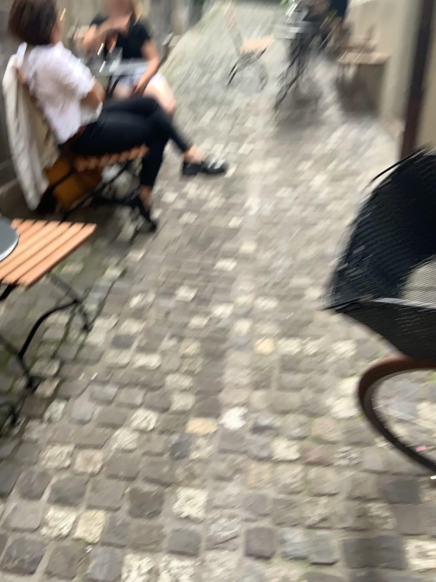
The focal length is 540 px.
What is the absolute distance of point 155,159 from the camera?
3.00 m

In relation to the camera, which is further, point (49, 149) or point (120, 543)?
point (49, 149)

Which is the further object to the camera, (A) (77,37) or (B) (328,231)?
(A) (77,37)

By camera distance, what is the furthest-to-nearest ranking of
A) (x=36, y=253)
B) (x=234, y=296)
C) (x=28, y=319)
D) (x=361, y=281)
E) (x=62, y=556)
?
(x=234, y=296)
(x=28, y=319)
(x=36, y=253)
(x=62, y=556)
(x=361, y=281)

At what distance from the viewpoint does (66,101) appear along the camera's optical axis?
2.70 m

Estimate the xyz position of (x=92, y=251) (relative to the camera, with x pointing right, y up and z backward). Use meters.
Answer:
(-0.66, 0.21, -2.86)

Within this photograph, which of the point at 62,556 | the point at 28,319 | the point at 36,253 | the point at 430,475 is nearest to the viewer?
the point at 62,556

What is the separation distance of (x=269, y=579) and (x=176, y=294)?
1384mm

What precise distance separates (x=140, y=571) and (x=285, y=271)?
167 cm

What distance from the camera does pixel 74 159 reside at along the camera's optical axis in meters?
2.85

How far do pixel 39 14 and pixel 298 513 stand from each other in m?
2.43

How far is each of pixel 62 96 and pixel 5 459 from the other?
1.80m

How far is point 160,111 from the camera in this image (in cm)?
298

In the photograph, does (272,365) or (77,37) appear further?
(77,37)

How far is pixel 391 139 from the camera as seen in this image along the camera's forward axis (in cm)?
449

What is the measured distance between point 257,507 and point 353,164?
3091 millimetres

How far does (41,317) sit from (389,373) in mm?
1373

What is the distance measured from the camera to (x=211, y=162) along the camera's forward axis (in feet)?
10.0

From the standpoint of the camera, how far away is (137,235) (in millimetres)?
3033

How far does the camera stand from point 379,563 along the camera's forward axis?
57.1 inches

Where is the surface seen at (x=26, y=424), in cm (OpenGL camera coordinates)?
(-64, -44, -182)

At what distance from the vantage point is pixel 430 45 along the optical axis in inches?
136

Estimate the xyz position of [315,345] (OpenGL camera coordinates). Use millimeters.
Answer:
(401, -222, -2244)
